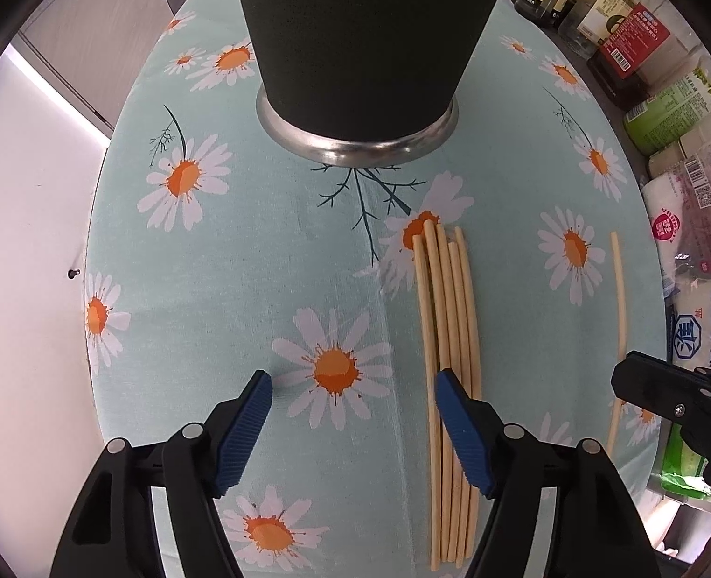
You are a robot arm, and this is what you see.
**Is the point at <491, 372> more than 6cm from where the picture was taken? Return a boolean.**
true

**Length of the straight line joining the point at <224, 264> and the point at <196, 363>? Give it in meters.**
Roughly 0.050m in a straight line.

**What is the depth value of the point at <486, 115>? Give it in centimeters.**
Close to 14.6cm.

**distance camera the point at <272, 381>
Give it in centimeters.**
Around 12.1cm.

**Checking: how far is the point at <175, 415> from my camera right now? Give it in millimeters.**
Estimated at 116mm.

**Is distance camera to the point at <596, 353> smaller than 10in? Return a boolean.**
true

